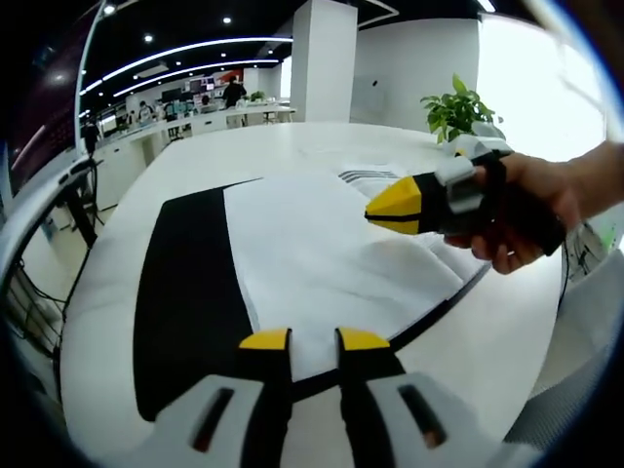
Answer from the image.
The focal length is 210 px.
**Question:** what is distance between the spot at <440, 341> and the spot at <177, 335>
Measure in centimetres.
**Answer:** about 20.8 centimetres

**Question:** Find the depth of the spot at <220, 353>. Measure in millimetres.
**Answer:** about 116 millimetres

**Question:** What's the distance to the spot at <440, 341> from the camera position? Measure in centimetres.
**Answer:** about 12.5 centimetres

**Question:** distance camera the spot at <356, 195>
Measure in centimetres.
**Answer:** about 28.6 centimetres

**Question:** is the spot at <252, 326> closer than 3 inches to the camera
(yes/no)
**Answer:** no

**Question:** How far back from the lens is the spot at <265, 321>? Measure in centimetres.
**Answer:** about 13.8 centimetres

